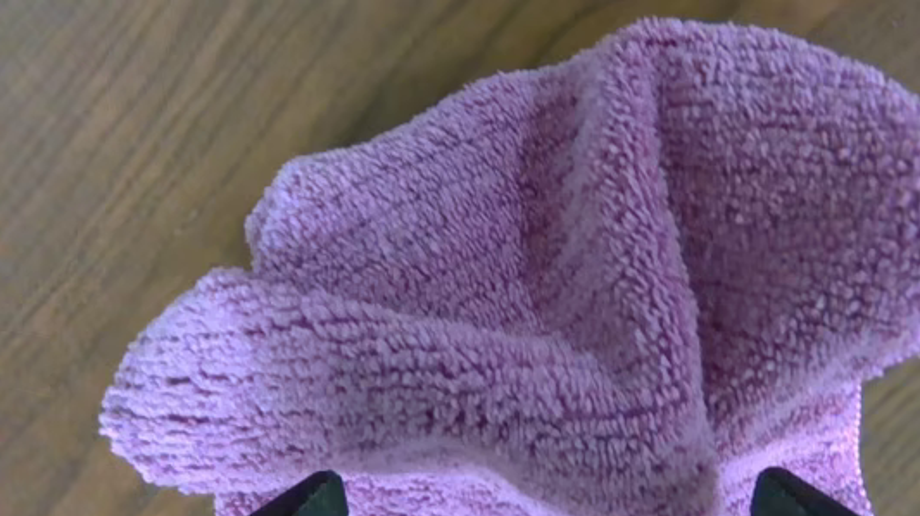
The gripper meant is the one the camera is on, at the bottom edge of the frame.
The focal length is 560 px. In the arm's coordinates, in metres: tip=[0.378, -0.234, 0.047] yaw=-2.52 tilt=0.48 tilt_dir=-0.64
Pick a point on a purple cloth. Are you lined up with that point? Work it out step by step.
Purple cloth: at (584, 292)
Going straight down, the gripper lands at: (542, 510)
Offset right in the picture ≈ 0.006 m
Offset up in the picture ≈ 0.038 m
Picture right, in the arm's axes = (cos(yaw), sin(yaw)) = (cos(-2.52), sin(-2.52)) = (-0.813, -0.582)
Picture up, in the arm's axes = (-sin(yaw), cos(yaw)) = (0.582, -0.813)
Move = offset right * picture right + offset up * picture up = 0.006 * (-0.813, -0.582) + 0.038 * (0.582, -0.813) = (0.017, -0.034) m
New position = tip + move = (0.378, -0.234) + (0.017, -0.034) = (0.395, -0.268) m
Distance to move = sqrt(0.017^2 + (-0.034)^2) = 0.038 m
Lined up (within 0.02 m)? 0.038 >= 0.02, so no
